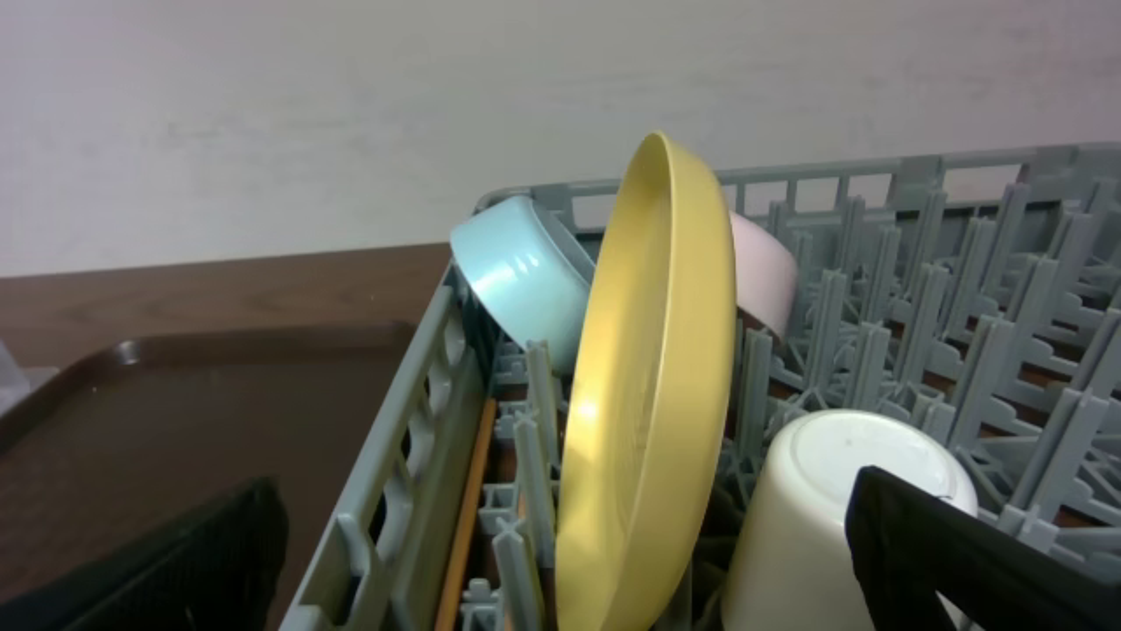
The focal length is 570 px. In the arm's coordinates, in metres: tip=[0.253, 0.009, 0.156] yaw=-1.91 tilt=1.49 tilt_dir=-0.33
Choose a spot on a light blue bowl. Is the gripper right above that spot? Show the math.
Light blue bowl: at (522, 262)
Where the gripper would land: below the image
Offset right in the image: about -0.026 m
Offset up in the image: about 0.219 m
Image right, in the arm's axes = (cos(yaw), sin(yaw)) = (cos(-1.91), sin(-1.91)) = (-0.333, -0.943)
Image up, in the arm's axes = (-sin(yaw), cos(yaw)) = (0.943, -0.333)
Move = offset right * image right + offset up * image up = -0.026 * (-0.333, -0.943) + 0.219 * (0.943, -0.333) = (0.215, -0.048) m
New position = tip + move = (0.253, 0.009) + (0.215, -0.048) = (0.468, -0.039) m
Length of the move = sqrt(0.215^2 + (-0.048)^2) = 0.220 m
Lined up (within 0.02 m)? 0.220 >= 0.02, so no
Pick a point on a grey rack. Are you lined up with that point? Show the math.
Grey rack: at (955, 321)
Where the gripper would land: below the image
Offset right in the image: about 0.256 m
Offset up in the image: about 0.270 m
Image right, in the arm's axes = (cos(yaw), sin(yaw)) = (cos(-1.91), sin(-1.91)) = (-0.333, -0.943)
Image up, in the arm's axes = (-sin(yaw), cos(yaw)) = (0.943, -0.333)
Move = offset right * image right + offset up * image up = 0.256 * (-0.333, -0.943) + 0.270 * (0.943, -0.333) = (0.169, -0.331) m
New position = tip + move = (0.253, 0.009) + (0.169, -0.331) = (0.422, -0.322) m
Length of the move = sqrt(0.169^2 + (-0.331)^2) = 0.372 m
Lined up (within 0.02 m)? 0.372 >= 0.02, so no
